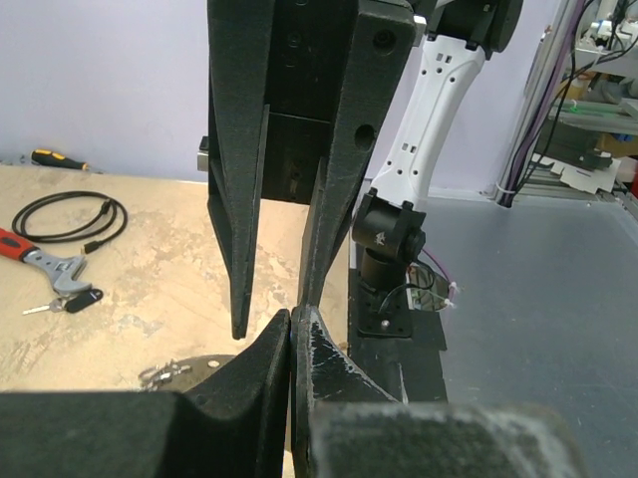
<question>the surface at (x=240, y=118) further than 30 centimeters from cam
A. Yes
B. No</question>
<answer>B</answer>
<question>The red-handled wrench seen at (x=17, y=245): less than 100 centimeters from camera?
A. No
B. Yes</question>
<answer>B</answer>
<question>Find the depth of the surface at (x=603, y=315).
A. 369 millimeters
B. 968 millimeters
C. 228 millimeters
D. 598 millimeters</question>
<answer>D</answer>
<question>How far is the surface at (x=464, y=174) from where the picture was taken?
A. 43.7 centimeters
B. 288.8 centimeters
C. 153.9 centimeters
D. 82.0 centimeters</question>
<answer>D</answer>
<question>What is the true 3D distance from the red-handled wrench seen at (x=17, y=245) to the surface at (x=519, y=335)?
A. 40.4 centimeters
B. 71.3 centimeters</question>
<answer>B</answer>
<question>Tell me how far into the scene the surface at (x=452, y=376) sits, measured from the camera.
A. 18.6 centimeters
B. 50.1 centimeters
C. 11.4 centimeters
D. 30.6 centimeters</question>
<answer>B</answer>
